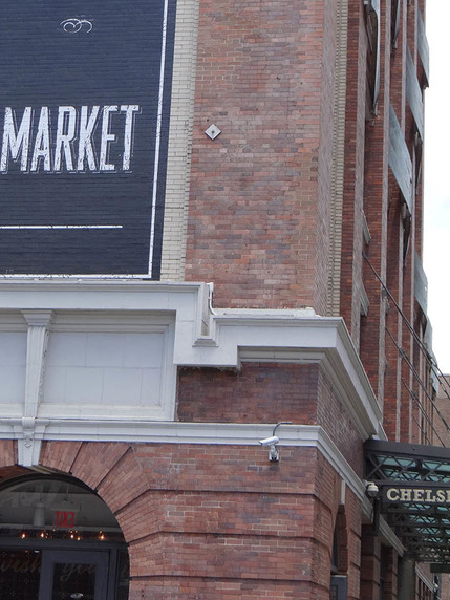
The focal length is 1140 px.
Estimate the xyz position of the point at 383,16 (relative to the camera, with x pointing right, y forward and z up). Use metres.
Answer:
(3.73, 26.54, 6.68)

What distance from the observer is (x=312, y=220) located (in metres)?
15.4

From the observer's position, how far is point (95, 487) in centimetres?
1492

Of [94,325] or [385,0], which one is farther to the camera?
[385,0]

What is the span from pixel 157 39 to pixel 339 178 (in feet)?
12.6

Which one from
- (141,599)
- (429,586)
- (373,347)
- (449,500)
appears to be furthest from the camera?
(429,586)

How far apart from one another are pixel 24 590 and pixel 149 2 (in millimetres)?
8767

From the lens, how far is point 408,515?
26.2 m

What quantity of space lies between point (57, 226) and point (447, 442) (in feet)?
203

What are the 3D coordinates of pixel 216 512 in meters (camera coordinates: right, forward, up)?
(-0.11, 14.46, -2.69)

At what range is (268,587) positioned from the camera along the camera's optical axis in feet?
46.3

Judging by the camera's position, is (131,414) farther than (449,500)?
No

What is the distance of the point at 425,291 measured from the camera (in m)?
40.5

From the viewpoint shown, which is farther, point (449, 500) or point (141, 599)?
point (449, 500)

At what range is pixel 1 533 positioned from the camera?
54.4 ft

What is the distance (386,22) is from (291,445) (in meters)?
15.4

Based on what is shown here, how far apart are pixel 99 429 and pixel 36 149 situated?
4.31 meters

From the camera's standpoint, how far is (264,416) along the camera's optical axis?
48.5 feet

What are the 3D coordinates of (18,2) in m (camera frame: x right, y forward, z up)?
(-3.12, 17.13, 4.48)

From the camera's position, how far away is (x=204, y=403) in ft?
49.0

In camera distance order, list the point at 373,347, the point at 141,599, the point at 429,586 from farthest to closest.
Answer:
the point at 429,586, the point at 373,347, the point at 141,599

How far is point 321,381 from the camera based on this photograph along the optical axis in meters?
15.2

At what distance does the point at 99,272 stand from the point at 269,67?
3761mm
